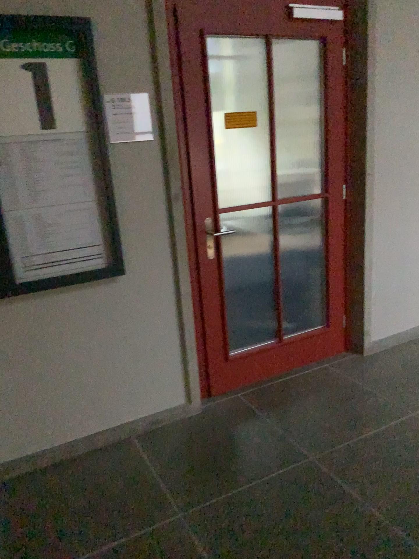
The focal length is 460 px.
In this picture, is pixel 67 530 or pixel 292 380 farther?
pixel 292 380

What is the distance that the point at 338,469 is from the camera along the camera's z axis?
208 centimetres

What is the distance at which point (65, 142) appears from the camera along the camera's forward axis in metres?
2.05

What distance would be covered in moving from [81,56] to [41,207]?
674 mm

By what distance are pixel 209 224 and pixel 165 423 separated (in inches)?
43.7

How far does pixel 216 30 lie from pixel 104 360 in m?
1.75

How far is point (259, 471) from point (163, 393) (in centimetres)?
70

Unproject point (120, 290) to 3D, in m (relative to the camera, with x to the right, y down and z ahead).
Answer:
(-0.44, 0.09, 2.32)

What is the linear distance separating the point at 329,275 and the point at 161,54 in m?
1.67

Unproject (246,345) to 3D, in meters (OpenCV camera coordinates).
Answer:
(0.24, 0.45, 2.88)

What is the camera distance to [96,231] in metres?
2.21

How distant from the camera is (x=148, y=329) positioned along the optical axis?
2430 mm

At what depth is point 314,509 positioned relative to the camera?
1.87 meters

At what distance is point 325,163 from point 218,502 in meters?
2.03

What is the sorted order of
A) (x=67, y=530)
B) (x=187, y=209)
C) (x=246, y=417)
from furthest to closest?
(x=246, y=417) > (x=187, y=209) > (x=67, y=530)

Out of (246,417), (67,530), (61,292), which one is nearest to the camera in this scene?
(67,530)

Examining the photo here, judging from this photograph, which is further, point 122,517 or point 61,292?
point 61,292

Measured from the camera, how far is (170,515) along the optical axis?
190cm

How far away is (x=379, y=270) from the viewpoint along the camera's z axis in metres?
3.05

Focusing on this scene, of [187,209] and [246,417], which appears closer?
[187,209]

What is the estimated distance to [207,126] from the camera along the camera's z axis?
94.6 inches

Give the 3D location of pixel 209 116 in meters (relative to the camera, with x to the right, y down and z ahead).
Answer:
(0.01, -0.83, 2.43)

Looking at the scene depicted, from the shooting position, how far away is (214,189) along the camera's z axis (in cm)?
254
